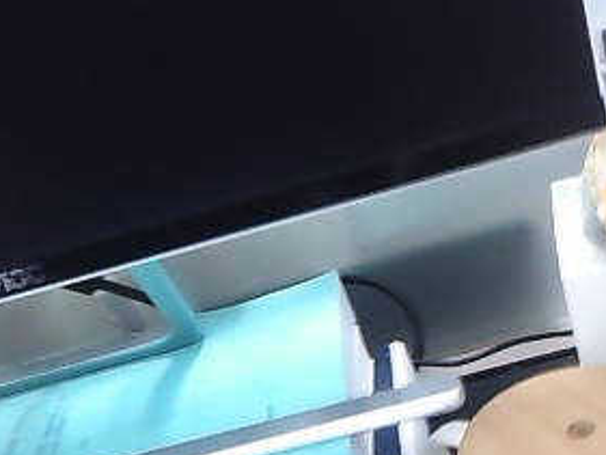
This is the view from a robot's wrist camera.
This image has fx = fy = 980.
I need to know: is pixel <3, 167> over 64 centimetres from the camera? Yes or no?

no

